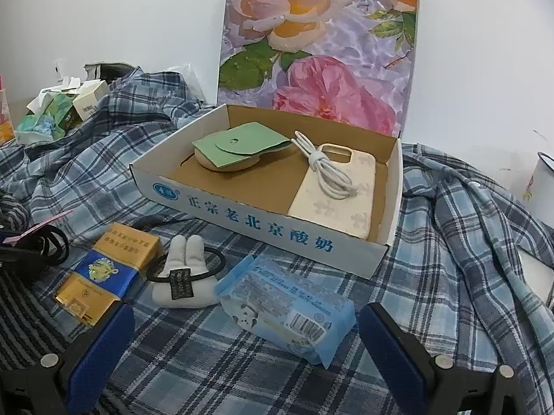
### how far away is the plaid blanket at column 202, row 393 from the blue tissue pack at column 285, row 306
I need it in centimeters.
7.0 cm.

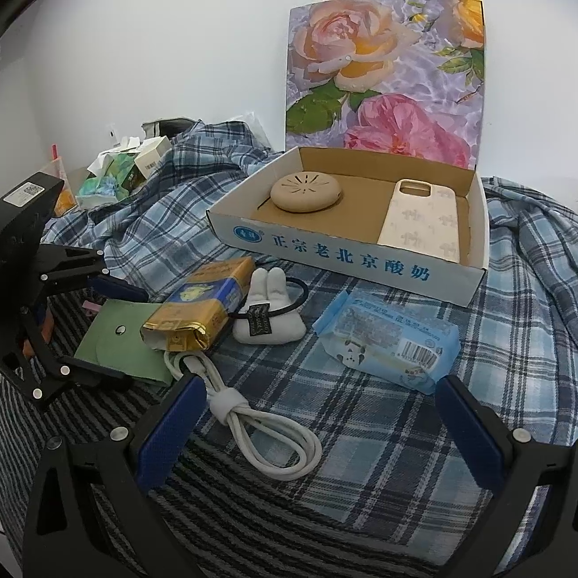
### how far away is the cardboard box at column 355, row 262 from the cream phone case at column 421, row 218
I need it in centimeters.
9.7 cm.

